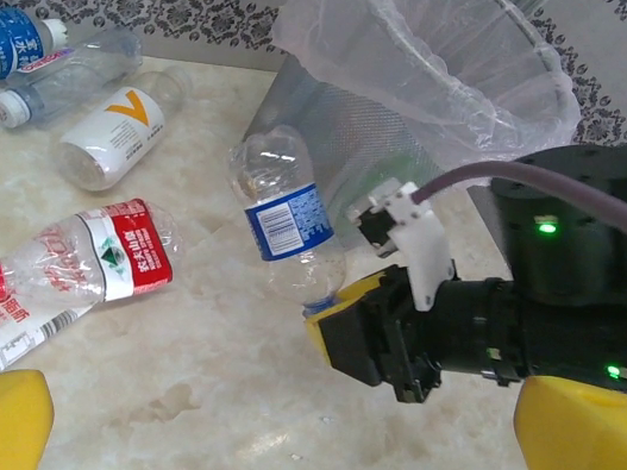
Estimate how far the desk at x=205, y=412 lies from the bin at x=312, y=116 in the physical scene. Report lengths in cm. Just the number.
29.2

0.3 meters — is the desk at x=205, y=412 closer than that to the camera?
No

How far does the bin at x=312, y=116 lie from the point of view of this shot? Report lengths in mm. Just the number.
446

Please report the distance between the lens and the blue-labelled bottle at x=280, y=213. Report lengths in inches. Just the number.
12.7

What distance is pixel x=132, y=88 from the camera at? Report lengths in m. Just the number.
0.472

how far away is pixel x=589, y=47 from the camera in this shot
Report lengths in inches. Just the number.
27.7

